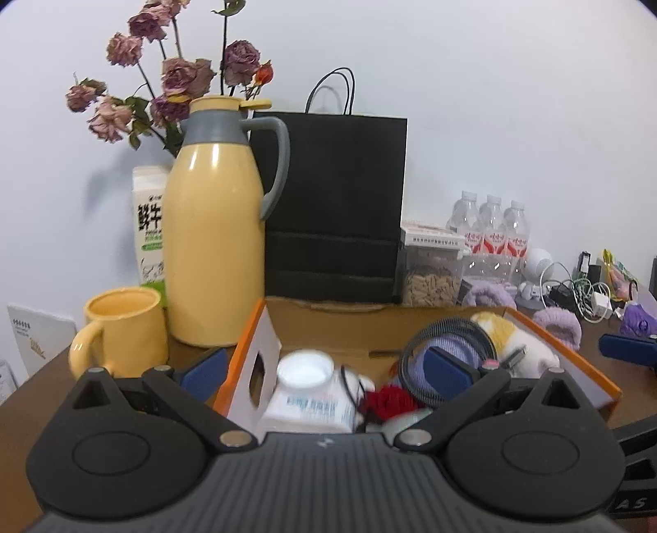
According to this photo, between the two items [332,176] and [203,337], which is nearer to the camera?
[203,337]

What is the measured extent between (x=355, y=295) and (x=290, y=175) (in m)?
0.219

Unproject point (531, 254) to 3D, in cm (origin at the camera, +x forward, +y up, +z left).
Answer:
(55.9, 4.2, -44.5)

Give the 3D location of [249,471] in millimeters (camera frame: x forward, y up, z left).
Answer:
(48, -38, 15)

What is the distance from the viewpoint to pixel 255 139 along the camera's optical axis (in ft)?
1.472

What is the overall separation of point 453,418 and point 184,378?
0.090 m

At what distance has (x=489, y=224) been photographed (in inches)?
21.82

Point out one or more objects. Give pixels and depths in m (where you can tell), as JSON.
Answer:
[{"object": "coiled cable", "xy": [447, 328]}, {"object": "table", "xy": [28, 406]}, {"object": "yellow jug", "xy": [213, 246], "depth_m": 0.328}, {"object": "purple cloth", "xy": [451, 349]}, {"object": "milk carton", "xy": [148, 230], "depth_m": 0.405}, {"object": "white jar", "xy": [305, 369], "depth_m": 0.208}]

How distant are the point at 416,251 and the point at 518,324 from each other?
0.194m

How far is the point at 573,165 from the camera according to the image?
53.7cm

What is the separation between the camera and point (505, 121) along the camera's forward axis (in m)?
0.519

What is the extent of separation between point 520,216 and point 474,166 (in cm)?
14.6

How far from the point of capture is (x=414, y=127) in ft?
1.740

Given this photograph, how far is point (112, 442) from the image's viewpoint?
4.7 centimetres

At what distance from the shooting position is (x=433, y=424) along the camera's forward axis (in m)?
0.064

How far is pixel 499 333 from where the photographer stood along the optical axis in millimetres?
261

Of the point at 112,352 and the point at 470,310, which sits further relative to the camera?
the point at 470,310

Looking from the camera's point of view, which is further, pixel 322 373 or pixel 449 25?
pixel 449 25
